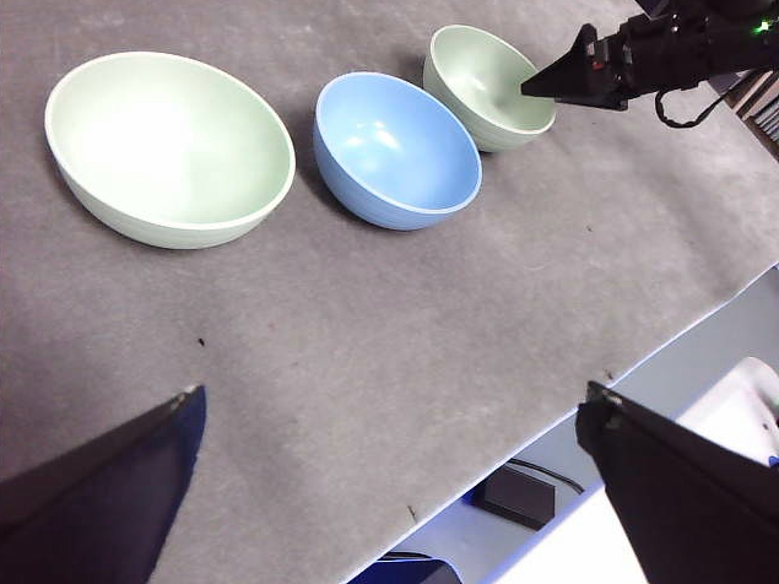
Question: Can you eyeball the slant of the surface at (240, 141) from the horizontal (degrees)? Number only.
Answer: 57

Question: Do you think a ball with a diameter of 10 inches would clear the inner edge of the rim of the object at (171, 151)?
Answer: no

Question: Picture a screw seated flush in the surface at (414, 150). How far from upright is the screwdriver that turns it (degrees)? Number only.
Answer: 43

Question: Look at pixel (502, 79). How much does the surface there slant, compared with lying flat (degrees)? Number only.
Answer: 66

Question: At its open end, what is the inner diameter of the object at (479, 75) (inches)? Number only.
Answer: 5

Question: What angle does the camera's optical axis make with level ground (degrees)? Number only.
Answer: 50

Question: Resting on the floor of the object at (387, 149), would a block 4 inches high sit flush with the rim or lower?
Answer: no

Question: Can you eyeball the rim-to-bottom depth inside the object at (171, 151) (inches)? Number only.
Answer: 2

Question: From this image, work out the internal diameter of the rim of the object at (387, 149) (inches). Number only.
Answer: 5

